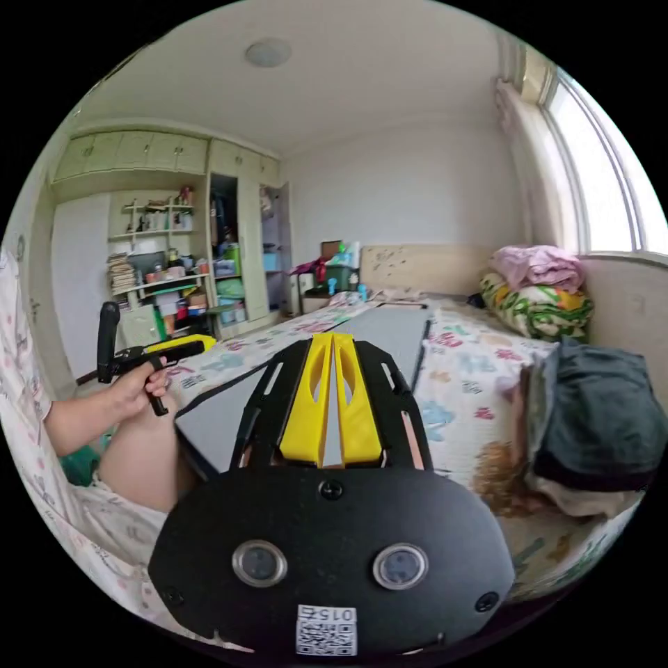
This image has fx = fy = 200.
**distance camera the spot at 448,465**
About 30 centimetres.

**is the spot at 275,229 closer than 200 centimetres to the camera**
No.

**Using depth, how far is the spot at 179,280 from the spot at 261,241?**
About 159 centimetres.

